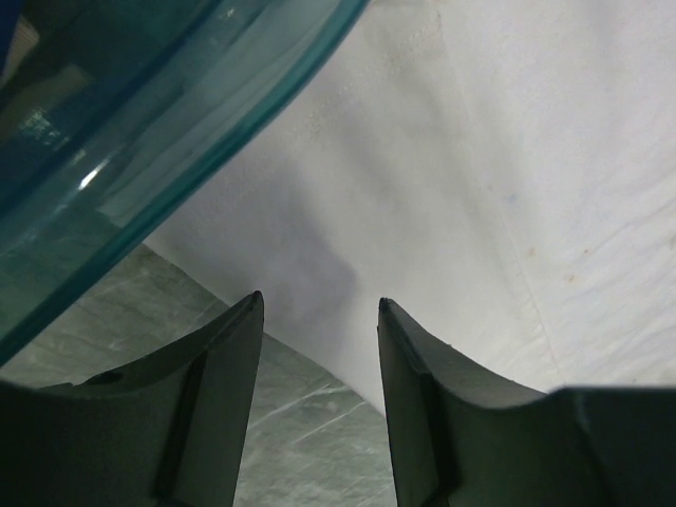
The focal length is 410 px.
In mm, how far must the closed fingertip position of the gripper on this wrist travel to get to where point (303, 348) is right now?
51

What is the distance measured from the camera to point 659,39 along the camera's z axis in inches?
7.28

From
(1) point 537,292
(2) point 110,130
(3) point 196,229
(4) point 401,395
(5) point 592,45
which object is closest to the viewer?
(4) point 401,395

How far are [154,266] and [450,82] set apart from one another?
12.7 cm

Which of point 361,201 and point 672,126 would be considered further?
point 672,126

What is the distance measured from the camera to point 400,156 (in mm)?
161

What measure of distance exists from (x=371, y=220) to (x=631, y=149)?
0.500ft

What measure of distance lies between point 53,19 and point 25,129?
0.030 m

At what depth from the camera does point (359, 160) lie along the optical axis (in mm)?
155

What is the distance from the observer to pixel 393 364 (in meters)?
0.112

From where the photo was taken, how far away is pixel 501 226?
0.202 meters

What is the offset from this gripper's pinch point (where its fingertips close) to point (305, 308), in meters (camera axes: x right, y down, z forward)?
(-0.008, 0.005, 0.032)

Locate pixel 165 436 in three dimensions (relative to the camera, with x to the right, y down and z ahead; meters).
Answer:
(-0.028, 0.030, 0.068)

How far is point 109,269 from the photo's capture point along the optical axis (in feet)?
0.460

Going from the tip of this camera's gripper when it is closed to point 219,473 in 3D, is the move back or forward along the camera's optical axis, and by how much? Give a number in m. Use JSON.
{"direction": "back", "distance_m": 0.051}

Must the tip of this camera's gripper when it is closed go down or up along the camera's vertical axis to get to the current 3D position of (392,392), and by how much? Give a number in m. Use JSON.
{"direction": "down", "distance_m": 0.020}

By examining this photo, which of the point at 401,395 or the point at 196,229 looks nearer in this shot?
the point at 401,395

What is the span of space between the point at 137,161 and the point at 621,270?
29.0cm

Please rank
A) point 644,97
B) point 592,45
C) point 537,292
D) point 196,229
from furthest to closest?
point 537,292 → point 644,97 → point 592,45 → point 196,229

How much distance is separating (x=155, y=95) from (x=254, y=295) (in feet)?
0.226

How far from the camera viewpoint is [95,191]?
126 mm

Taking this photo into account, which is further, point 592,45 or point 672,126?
point 672,126

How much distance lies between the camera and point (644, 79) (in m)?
0.194

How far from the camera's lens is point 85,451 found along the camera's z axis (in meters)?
0.052

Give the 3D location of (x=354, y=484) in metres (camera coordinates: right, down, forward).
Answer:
(0.012, 0.151, 0.271)

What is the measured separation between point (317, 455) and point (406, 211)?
155mm

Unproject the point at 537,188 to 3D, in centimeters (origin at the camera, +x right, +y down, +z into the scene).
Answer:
(9.8, -3.3, 20.0)
